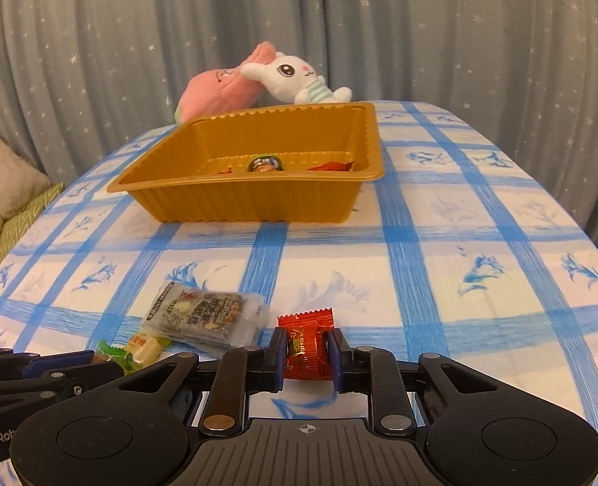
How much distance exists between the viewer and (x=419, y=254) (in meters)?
0.23

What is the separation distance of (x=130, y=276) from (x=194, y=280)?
0.07 m

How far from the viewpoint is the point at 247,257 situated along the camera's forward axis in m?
0.25

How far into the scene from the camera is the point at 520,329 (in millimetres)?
156

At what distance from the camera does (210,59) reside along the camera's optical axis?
688mm

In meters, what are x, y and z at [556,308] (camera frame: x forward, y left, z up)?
(0.160, -0.192, -0.045)

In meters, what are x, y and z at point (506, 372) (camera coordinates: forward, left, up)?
(0.136, -0.123, -0.075)

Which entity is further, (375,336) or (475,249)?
(475,249)

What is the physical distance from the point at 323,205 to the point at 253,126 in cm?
21.0

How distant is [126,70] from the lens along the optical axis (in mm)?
672

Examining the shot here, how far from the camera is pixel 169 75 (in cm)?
69.1

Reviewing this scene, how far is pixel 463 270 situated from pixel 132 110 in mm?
944

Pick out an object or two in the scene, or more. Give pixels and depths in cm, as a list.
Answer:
- tabletop [448,234]: 24.3 cm
- orange tray [247,204]: 26.9 cm
- grey packet [205,313]: 17.7 cm

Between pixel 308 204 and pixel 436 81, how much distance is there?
672 mm

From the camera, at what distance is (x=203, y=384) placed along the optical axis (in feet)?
0.27

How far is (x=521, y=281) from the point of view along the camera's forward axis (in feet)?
0.62

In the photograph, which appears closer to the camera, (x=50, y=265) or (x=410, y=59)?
(x=50, y=265)

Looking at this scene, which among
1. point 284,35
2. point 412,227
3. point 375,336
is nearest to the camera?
point 375,336
